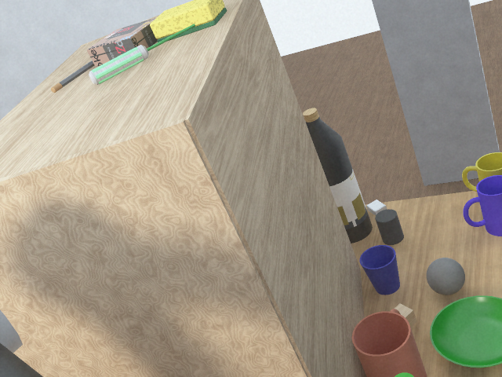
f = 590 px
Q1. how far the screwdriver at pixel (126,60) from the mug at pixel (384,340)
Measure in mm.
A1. roughly 600 millimeters

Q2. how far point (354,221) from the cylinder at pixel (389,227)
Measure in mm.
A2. roughly 83 millimeters

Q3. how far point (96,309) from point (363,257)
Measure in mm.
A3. roughly 636 millimeters

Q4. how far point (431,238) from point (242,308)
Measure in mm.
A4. roughly 724 millimeters

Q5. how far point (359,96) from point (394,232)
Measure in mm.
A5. roughly 3104 millimeters

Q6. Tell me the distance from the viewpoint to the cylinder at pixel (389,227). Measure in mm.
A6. Close to 1213 millimeters.

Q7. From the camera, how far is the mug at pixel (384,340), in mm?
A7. Roughly 960 millimeters.

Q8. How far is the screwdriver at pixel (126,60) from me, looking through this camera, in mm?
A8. Estimated at 719 millimeters.

